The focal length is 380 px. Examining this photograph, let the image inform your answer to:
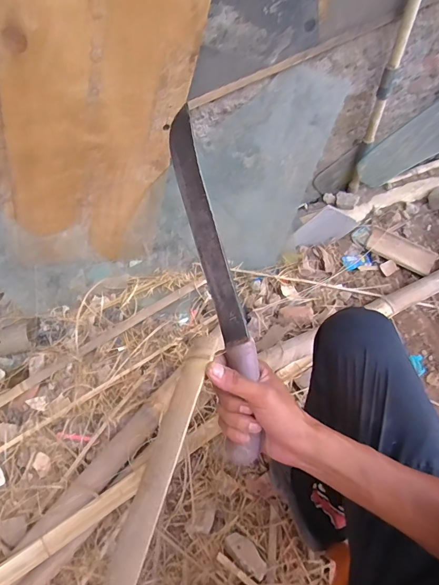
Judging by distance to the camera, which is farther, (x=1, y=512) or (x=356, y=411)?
(x=1, y=512)

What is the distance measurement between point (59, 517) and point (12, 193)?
0.697 metres

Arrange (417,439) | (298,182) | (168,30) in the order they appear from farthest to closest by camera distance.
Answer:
(298,182) > (168,30) > (417,439)

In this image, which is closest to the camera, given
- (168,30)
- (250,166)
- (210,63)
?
(168,30)

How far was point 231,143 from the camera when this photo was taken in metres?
0.960

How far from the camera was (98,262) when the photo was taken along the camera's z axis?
1.058 metres

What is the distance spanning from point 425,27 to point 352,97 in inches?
7.82

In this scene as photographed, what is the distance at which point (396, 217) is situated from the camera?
1.193 m

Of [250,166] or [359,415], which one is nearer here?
[359,415]

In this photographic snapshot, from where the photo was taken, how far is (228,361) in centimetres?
42.1

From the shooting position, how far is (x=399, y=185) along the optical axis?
1279 mm

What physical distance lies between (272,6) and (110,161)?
460 mm

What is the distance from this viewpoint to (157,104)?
795mm

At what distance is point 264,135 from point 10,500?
1.022m

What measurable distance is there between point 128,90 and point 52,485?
0.868 m

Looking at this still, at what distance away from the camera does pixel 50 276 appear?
1119mm

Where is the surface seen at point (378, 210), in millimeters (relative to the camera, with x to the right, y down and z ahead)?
(500, -259, 1192)

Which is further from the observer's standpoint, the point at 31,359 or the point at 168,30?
the point at 31,359

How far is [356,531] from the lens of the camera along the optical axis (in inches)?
20.94

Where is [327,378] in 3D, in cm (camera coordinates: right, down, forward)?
(15.3, 12.2, 53.9)

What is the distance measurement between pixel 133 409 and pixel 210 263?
0.625 metres

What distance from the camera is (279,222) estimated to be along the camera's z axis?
109.1 centimetres

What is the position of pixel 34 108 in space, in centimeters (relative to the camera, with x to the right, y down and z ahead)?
(-35.0, -34.9, 71.8)
